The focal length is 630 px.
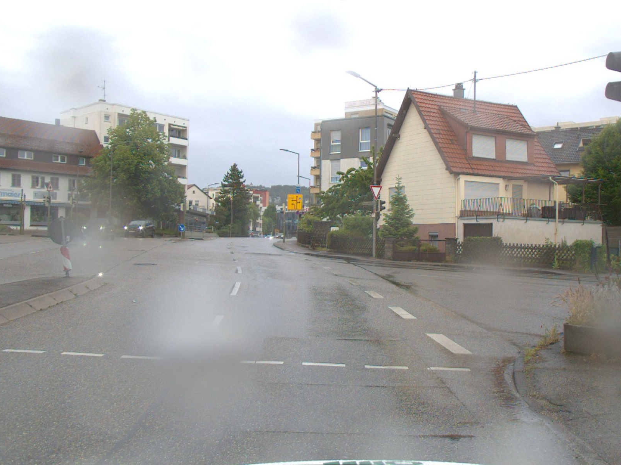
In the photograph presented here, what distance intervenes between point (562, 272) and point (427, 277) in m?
6.97

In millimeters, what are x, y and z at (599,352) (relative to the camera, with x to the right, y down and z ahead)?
(3225, 1283, 6872)

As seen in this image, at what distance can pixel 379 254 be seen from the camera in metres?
31.7

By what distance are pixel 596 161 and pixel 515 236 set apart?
44.8 feet

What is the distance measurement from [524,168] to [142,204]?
52.1 metres

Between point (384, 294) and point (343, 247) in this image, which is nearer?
point (384, 294)

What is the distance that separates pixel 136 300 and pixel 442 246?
23553 mm

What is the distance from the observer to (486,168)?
109ft

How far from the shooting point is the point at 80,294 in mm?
12609

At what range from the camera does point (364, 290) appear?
15055 millimetres

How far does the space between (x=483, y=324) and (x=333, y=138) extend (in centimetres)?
5544

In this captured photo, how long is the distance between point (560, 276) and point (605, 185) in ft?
68.0

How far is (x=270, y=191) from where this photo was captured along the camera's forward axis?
62335 mm

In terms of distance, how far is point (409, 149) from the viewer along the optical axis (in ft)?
119

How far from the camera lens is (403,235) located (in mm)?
31751

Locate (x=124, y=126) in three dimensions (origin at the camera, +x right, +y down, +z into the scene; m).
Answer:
(-22.11, -12.09, 75.81)

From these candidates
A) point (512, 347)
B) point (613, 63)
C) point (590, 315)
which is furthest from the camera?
point (512, 347)

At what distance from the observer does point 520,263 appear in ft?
86.5

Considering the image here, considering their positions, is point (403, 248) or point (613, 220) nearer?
point (403, 248)

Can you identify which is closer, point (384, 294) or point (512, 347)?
point (512, 347)

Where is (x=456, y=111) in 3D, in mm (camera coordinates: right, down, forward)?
(8419, -6643, 35673)

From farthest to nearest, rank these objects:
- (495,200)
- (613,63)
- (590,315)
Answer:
(495,200)
(590,315)
(613,63)

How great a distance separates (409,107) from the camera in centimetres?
3618
